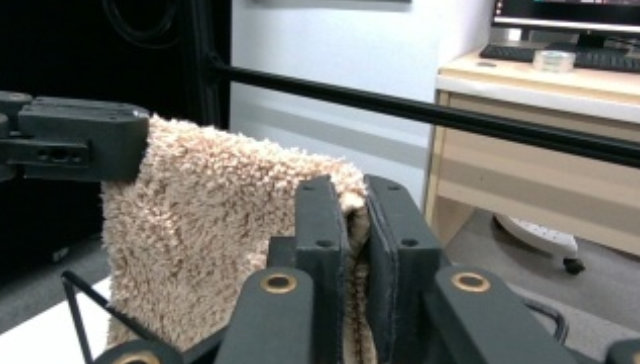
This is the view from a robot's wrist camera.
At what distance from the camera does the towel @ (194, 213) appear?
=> 0.15 m.
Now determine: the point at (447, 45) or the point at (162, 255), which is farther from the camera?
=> The point at (447, 45).
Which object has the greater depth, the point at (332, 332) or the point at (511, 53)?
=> The point at (511, 53).
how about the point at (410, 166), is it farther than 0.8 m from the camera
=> Yes.
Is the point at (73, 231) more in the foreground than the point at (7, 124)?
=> No.
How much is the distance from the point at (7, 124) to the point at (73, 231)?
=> 1.65 m.
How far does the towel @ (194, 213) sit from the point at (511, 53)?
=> 1.43 m.
